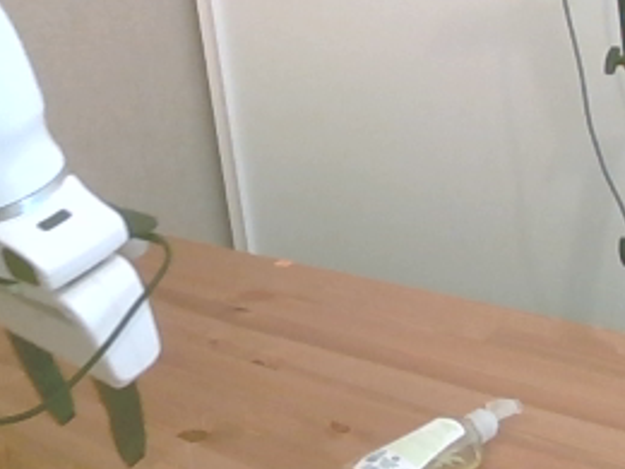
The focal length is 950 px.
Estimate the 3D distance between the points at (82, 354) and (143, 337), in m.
0.046
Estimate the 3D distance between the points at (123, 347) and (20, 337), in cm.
15.1
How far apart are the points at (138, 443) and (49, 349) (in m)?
0.102
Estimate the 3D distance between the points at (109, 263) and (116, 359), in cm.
5.9
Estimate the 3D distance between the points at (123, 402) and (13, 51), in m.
0.250
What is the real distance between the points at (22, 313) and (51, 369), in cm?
8.2
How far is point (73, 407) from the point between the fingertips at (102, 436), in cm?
4.1
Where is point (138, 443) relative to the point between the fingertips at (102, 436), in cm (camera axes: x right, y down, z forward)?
3.2, -0.7, -3.8
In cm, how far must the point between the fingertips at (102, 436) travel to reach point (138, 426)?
5.8
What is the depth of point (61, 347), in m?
0.634
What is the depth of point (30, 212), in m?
0.594
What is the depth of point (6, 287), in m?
0.662
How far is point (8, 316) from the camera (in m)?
0.679
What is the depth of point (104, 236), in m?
0.584
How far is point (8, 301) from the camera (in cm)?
66.7
